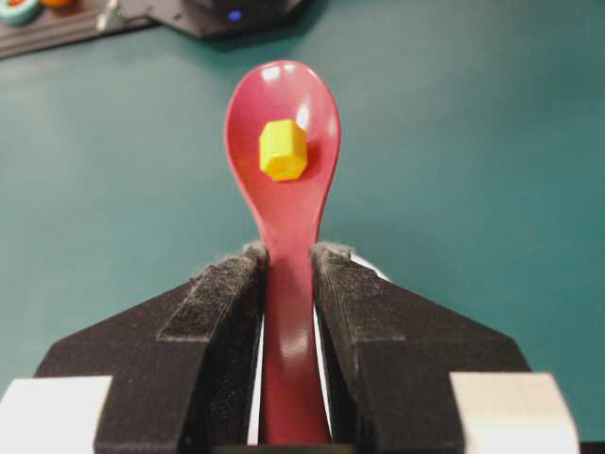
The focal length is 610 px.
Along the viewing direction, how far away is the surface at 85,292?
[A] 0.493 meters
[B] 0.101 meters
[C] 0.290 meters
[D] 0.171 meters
A
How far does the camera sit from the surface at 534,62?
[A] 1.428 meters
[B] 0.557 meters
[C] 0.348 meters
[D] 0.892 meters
B
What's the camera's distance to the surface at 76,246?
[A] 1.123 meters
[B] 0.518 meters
B
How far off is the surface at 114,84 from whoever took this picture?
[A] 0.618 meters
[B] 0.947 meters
A
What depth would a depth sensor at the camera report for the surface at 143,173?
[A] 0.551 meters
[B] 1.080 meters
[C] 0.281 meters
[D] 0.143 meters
A
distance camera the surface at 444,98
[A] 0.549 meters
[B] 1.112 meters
A
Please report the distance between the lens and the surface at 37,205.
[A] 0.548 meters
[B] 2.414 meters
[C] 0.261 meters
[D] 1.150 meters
A
